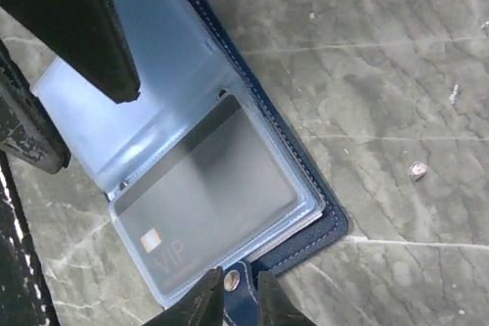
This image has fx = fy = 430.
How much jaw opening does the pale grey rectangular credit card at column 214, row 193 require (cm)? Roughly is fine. 5 cm, roughly.
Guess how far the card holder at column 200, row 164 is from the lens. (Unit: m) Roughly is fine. It's roughly 0.19 m from the lens.
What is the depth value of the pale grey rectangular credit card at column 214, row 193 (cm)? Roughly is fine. 19 cm from the camera.
